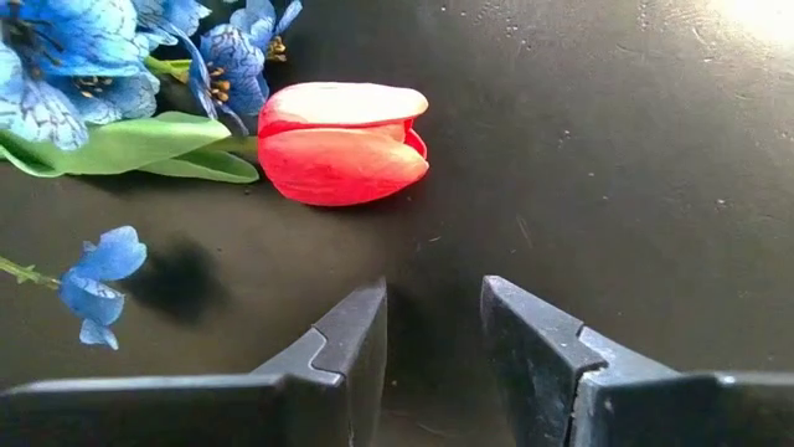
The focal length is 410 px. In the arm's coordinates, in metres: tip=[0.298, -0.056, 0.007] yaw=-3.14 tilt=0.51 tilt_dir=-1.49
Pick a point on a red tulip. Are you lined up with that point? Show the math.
Red tulip: at (343, 149)
Spot straight below the gripper: (440, 292)
Gap right in the picture ≈ -0.025 m
Gap up in the picture ≈ 0.035 m
Picture right, in the arm's axes = (cos(yaw), sin(yaw)) = (cos(-3.14), sin(-3.14)) = (-1.000, -0.002)
Picture up, in the arm's axes = (-sin(yaw), cos(yaw)) = (0.002, -1.000)
Move = gap right × picture right + gap up × picture up = -0.025 × (-1.000, -0.002) + 0.035 × (0.002, -1.000) = (0.025, -0.035) m
Target = tip + move = (0.298, -0.056) + (0.025, -0.035) = (0.323, -0.091) m
Distance to move = √(0.025² + (-0.035)²) = 0.043 m
Lined up (within 0.02 m)? 0.043 ≥ 0.02, so no
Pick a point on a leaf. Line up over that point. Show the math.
Leaf: at (130, 143)
Spot straight below the gripper: (440, 292)
Gap right in the picture ≈ -0.080 m
Gap up in the picture ≈ 0.037 m
Picture right, in the arm's axes = (cos(yaw), sin(yaw)) = (cos(-3.14), sin(-3.14)) = (-1.000, -0.002)
Picture up, in the arm's axes = (-sin(yaw), cos(yaw)) = (0.002, -1.000)
Move = gap right × picture right + gap up × picture up = -0.080 × (-1.000, -0.002) + 0.037 × (0.002, -1.000) = (0.080, -0.037) m
Target = tip + move = (0.298, -0.056) + (0.080, -0.037) = (0.378, -0.093) m
Distance to move = √(0.080² + (-0.037)²) = 0.088 m
Lined up to begin with (within 0.02 m)? 0.088 ≥ 0.02, so no
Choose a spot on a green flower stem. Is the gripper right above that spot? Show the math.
Green flower stem: at (26, 273)
Spot straight below the gripper: (440, 292)
Gap right in the picture ≈ -0.130 m
Gap up in the picture ≈ 0.004 m
Picture right, in the arm's axes = (cos(yaw), sin(yaw)) = (cos(-3.14), sin(-3.14)) = (-1.000, -0.002)
Picture up, in the arm's axes = (-sin(yaw), cos(yaw)) = (0.002, -1.000)
Move = gap right × picture right + gap up × picture up = -0.130 × (-1.000, -0.002) + 0.004 × (0.002, -1.000) = (0.130, -0.004) m
Target = tip + move = (0.298, -0.056) + (0.130, -0.004) = (0.428, -0.060) m
Distance to move = √(0.130² + (-0.004)²) = 0.130 m
Lined up (within 0.02 m)? 0.130 ≥ 0.02, so no
